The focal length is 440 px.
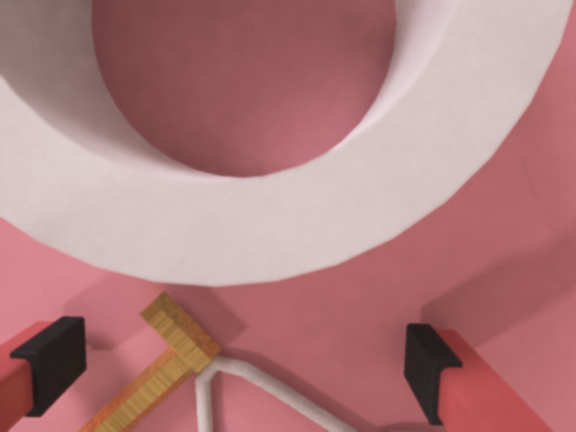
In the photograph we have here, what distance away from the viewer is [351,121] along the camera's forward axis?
0.369 ft

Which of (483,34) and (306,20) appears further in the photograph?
(306,20)

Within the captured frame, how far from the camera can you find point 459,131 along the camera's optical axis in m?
0.07

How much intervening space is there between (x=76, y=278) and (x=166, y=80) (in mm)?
57

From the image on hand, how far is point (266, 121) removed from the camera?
0.370ft

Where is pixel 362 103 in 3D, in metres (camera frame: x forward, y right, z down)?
(0.112, 0.019, -0.028)

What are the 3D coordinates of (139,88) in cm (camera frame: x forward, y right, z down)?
(11.2, -3.8, -3.2)

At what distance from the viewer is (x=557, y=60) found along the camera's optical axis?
111mm

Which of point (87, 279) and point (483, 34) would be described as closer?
point (483, 34)

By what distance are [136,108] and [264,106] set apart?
0.03 metres

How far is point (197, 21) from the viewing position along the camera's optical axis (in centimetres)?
11.1

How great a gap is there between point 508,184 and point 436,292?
0.03m

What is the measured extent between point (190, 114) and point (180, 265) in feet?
0.19

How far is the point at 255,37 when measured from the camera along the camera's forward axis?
0.363 feet

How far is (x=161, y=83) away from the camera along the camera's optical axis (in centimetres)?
11.2

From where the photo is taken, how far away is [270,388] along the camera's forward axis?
11.6cm

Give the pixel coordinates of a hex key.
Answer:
(161, 371)

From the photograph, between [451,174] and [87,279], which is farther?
[87,279]
